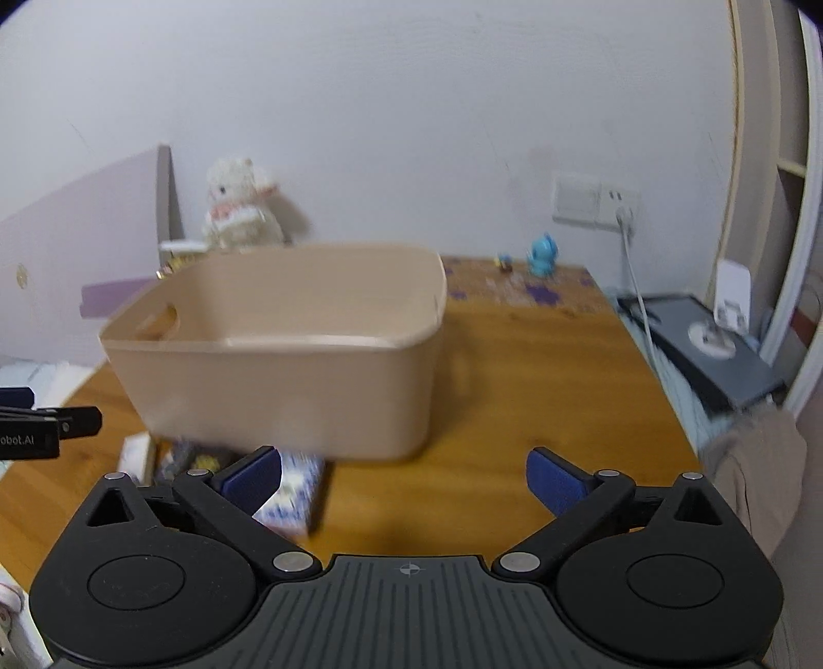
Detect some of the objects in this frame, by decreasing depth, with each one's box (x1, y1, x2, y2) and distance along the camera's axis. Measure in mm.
blue toy figurine: [527, 234, 558, 277], 611 mm
white teddy bear: [203, 159, 285, 249], 583 mm
small white box: [117, 432, 156, 486], 275 mm
black packaged item: [154, 439, 240, 484], 268 mm
beige plastic bin: [100, 245, 446, 460], 220 mm

